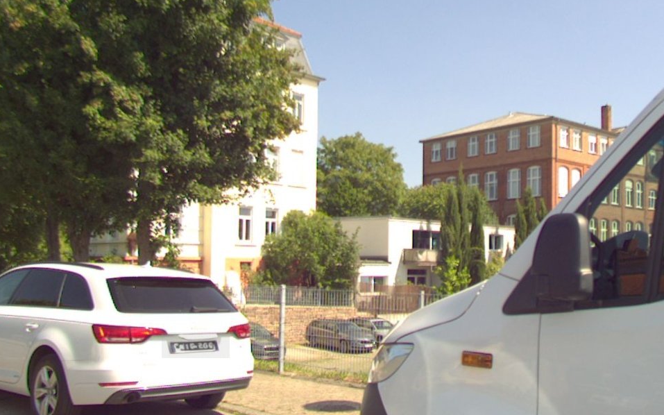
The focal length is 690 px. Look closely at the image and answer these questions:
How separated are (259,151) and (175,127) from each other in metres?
1.98

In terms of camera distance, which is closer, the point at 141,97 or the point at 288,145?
the point at 141,97

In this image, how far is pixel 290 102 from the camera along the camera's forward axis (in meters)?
14.4

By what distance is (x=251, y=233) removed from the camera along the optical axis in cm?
4184

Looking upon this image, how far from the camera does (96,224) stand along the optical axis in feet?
44.9

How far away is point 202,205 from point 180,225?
878 mm

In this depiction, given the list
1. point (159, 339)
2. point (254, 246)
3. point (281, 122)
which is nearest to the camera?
point (159, 339)

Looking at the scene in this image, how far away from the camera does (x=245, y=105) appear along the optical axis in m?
13.6

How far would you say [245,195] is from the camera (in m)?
15.3

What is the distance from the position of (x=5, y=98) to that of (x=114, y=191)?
8.59ft

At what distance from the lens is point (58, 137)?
533 inches

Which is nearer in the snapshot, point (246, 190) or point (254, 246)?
point (246, 190)

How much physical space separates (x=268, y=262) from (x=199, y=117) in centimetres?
2918

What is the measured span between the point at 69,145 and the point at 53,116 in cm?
60

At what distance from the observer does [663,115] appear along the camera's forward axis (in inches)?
96.2

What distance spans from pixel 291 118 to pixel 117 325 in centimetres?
917

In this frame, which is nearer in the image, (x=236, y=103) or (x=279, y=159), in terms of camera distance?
(x=236, y=103)

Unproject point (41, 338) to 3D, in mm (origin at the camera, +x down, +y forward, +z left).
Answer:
(1131, 6326, 2565)

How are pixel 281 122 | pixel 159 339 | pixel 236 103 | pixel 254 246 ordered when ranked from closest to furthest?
pixel 159 339
pixel 236 103
pixel 281 122
pixel 254 246

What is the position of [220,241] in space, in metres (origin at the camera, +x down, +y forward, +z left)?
(1.93, 39.91, 6.31)

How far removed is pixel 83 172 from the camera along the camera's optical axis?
13.9 metres

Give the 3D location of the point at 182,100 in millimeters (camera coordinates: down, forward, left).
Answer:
(-1943, 13392, 2802)

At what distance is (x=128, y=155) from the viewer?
12.7 m
